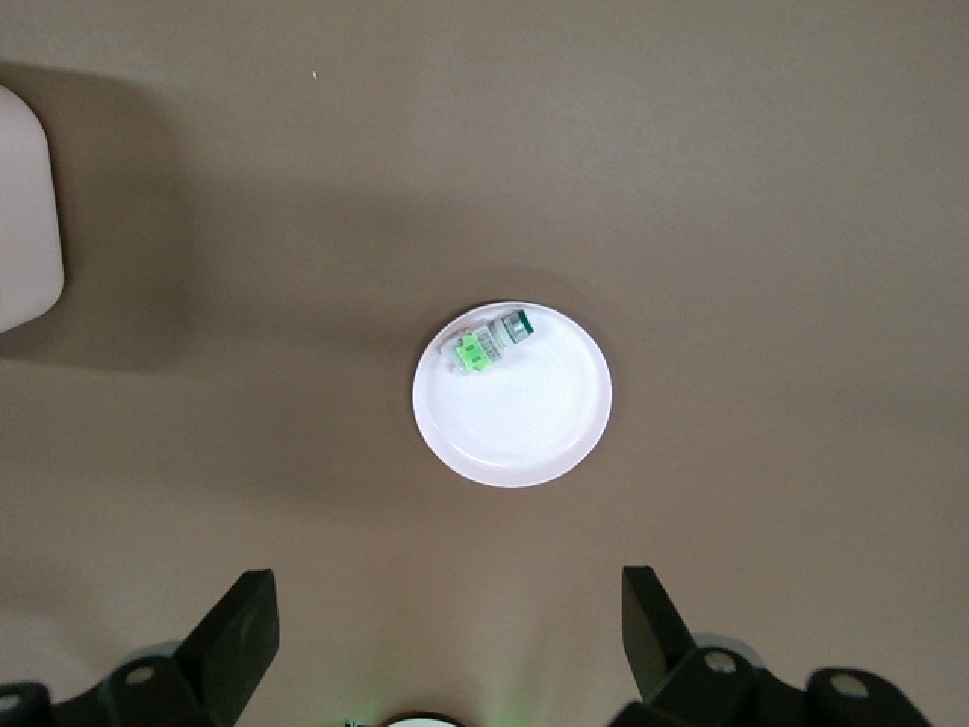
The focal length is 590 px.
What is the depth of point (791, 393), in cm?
55.9
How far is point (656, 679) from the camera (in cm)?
11.8
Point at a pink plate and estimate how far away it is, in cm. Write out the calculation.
Location: (512, 394)
Opposite edges: (445, 462), (581, 326)
Span in pixels = √((581 - 445)² + (462 - 326)²) = 192 px
Actual span ≈ 18.5 cm
Distance = focal length · actual span / span in pixels = 590 · 18.5 / 192 = 56.8 cm
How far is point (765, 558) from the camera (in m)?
0.619
